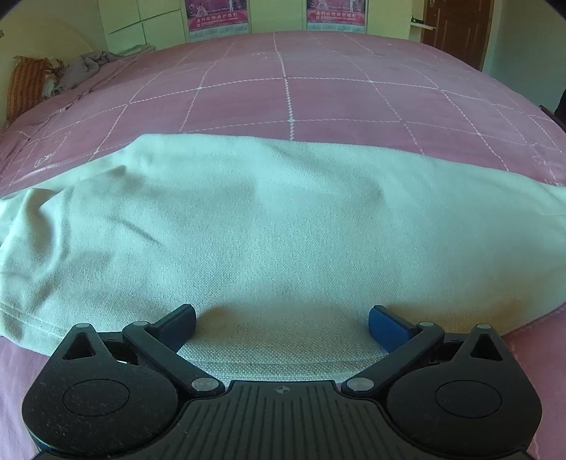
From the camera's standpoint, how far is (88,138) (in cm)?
35.5

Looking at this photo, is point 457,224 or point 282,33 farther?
point 282,33

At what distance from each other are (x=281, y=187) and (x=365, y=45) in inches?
33.28

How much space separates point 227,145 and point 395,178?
0.550 ft

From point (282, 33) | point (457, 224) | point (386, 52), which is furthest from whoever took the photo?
point (282, 33)

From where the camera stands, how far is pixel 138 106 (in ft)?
1.290

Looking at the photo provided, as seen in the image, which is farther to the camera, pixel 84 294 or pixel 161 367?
pixel 84 294

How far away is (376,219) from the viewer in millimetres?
195

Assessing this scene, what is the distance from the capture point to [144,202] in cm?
21.7

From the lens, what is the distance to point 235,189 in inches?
8.85

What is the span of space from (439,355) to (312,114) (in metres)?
0.324

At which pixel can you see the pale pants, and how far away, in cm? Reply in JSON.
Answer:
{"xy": [269, 226], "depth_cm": 19.4}

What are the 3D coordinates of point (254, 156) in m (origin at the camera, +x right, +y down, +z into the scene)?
(-0.029, -0.086, 0.244)

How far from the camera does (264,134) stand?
0.982 feet

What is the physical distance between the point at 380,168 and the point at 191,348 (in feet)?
0.707

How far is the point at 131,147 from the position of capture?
10.84 inches

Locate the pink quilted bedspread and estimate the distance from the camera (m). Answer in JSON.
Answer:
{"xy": [318, 92], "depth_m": 0.365}

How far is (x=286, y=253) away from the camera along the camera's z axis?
18.0 cm

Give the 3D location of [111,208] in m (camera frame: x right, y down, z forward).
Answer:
(-0.161, -0.036, 0.209)
